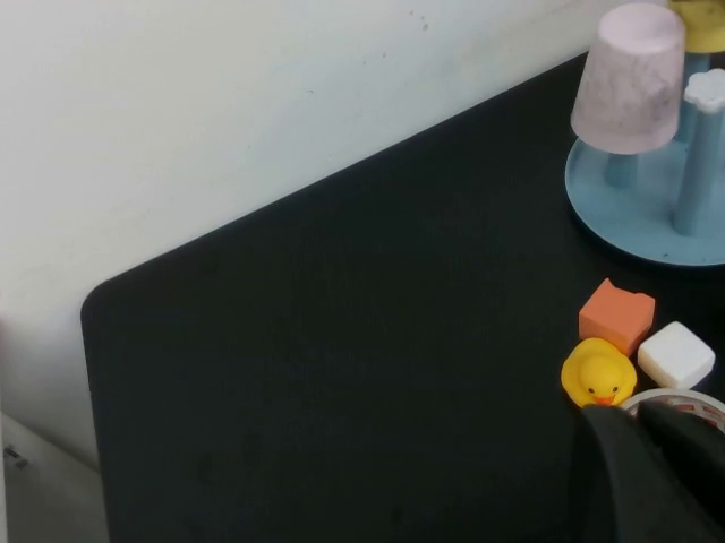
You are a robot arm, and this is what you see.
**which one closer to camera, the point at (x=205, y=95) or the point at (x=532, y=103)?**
The point at (x=205, y=95) is closer.

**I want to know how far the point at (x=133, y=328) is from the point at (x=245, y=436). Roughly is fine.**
Around 7 in.

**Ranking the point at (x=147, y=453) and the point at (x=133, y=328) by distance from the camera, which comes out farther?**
The point at (x=133, y=328) is further.

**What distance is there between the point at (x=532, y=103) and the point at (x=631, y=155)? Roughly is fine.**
Just about 6 in.

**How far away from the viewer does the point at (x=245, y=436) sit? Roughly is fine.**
21 in or so.

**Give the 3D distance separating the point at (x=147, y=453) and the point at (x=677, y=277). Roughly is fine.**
The distance is about 17 in.

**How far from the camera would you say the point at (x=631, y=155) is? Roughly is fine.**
It's 23 in away.

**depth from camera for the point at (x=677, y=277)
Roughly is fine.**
Looks like 21 in.

